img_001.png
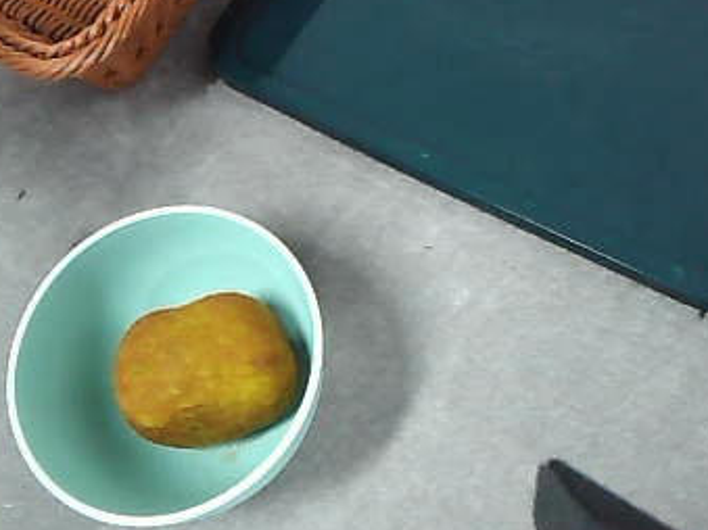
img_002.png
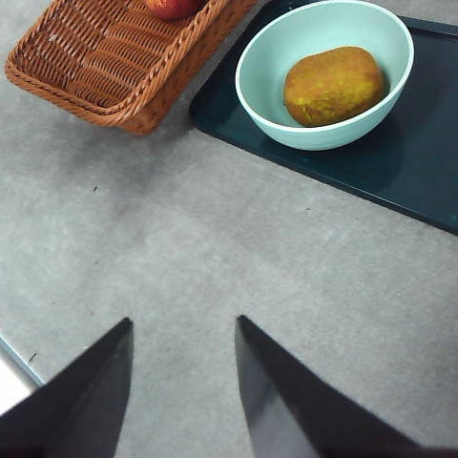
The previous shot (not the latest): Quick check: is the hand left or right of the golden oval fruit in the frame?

right

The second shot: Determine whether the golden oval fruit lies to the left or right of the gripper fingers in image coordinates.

right

